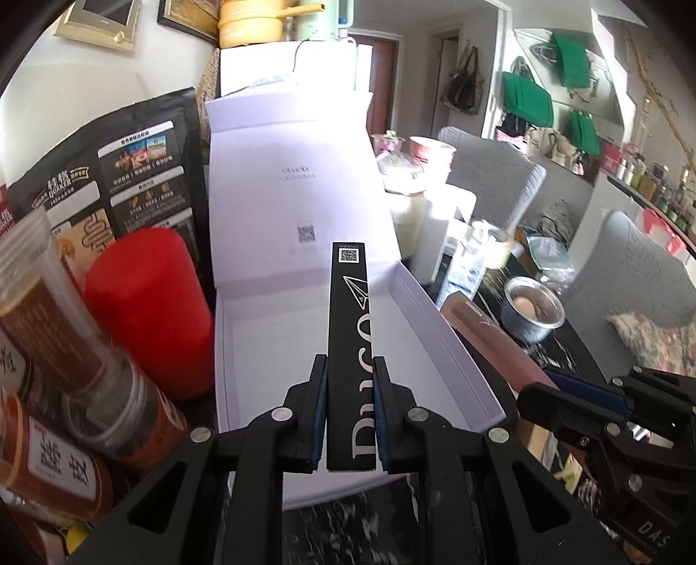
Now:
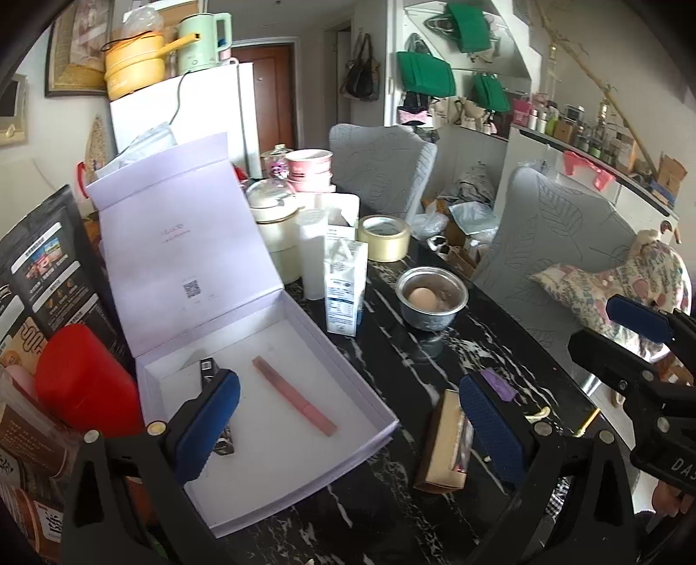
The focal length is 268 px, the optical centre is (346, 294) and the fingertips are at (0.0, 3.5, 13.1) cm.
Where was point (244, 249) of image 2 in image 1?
[369, 211]
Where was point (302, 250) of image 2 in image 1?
[424, 230]
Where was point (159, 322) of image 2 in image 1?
[259, 257]
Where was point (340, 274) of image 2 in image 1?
[471, 260]
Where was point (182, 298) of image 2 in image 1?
[293, 240]
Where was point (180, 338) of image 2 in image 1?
[278, 280]
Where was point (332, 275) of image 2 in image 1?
[462, 258]
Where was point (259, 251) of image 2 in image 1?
[384, 217]
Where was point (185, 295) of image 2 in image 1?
[297, 237]
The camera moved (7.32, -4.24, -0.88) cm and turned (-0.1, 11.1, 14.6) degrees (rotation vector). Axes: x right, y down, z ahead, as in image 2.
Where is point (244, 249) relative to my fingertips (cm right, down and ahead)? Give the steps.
Same point in image 1: (369, 211)
Lens distortion: too large to triangulate
Estimated depth ≈ 33.0 cm
Right of the camera ≈ -13.5 cm
Down from the camera ≈ -5.9 cm
Offset = (right, down, depth) − fingertips = (-13.5, -5.9, 33.0) − (0.0, 3.5, 13.1) = (-13.5, -9.4, 19.9) cm
If I closed now, would that point be between the fingertips? no
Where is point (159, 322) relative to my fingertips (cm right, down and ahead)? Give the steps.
Same point in image 1: (259, 257)
Lens distortion: too large to triangulate
Estimated depth ≈ 26.9 cm
Right of the camera ≈ -23.0 cm
Down from the camera ≈ 3.4 cm
Offset = (right, down, depth) − fingertips = (-23.0, 3.4, 26.9) − (0.0, 3.5, 13.1) = (-23.0, -0.1, 13.8) cm
If I closed now, would that point be between the fingertips? no
